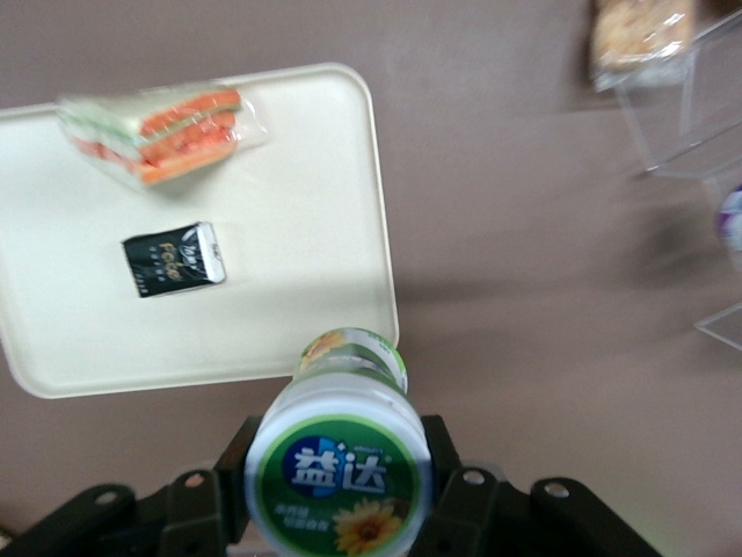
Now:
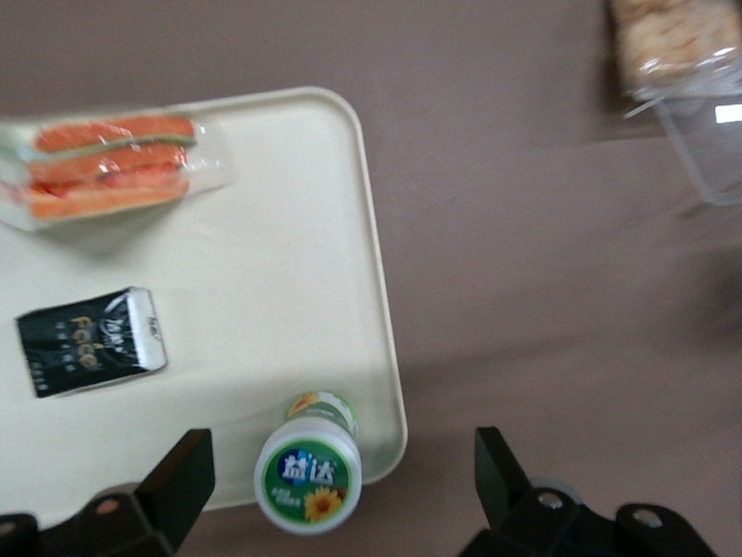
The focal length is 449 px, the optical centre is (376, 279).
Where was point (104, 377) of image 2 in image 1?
[184, 286]
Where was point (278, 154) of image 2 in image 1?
[306, 119]
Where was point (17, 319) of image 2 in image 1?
[123, 243]
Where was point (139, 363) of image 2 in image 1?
[207, 277]
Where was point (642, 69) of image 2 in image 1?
[605, 58]
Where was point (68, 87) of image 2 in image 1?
[142, 60]
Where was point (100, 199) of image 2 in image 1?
[179, 163]
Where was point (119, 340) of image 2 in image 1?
[194, 261]
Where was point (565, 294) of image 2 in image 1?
[529, 237]
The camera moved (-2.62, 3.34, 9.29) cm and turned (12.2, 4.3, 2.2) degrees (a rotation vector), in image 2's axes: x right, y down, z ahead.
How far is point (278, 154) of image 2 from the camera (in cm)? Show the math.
Same point in image 1: (306, 119)
Lens distortion: small
With the camera's turn undone = (306, 119) rotated by (-12.2, -4.3, -2.2) degrees = (271, 222)
Shift in y = 222 - 154 = 68 px
Pixels from centre = 222 - 279 = -57 px
Depth = (focal length * move down - pixels from centre * move ahead) / shift = (449 * 3.34 - (-57) * 9.29) / 68 = (1499.66 - (-529.53)) / 68 = 2029.19 / 68 = 29.8 cm
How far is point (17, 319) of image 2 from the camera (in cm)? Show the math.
Same point in image 1: (123, 243)
Lens distortion: small
With the camera's turn undone = (123, 243) rotated by (-12.2, -4.3, -2.2) degrees = (75, 351)
Shift in x = 75 - 17 = 58 px
Pixels from centre = 75 - 376 = -301 px
Depth = (focal length * move right - pixels from centre * move ahead) / shift = (449 * (-2.62) - (-301) * 9.29) / 58 = (-1176.38 - (-2796.29)) / 58 = 1619.91 / 58 = 27.9 cm
